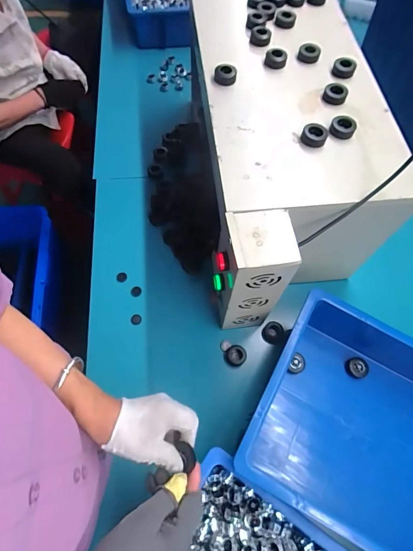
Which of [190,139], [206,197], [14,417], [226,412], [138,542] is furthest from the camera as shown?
[190,139]

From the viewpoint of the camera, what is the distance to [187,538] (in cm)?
36.4

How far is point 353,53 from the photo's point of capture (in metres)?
0.588

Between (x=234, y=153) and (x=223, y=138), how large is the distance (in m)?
0.034

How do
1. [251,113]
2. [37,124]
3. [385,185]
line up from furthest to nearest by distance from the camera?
[37,124] → [251,113] → [385,185]

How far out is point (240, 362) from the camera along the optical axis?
24.78 inches

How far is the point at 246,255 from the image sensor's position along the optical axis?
1.403 feet

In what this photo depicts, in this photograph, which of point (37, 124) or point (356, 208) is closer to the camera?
point (356, 208)

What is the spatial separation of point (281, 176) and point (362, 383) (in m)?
0.402

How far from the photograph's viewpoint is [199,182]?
2.437 feet

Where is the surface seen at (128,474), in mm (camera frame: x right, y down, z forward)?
(-128, 326, 553)

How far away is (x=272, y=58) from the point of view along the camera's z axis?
1.911ft

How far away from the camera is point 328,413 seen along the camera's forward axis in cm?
58.9

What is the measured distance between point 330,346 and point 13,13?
3.652 ft

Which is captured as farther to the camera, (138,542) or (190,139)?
(190,139)

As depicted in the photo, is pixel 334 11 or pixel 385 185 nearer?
pixel 385 185

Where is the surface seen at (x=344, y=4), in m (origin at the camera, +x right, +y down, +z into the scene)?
(0.466, -0.920, 1.128)

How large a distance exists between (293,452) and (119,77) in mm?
1050

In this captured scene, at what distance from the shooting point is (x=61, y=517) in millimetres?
306

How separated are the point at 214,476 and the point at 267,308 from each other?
0.271 metres

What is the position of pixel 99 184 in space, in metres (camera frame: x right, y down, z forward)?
(-0.250, -0.215, 0.782)

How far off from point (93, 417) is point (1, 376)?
0.164 meters

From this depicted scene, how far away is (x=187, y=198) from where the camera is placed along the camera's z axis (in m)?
0.738
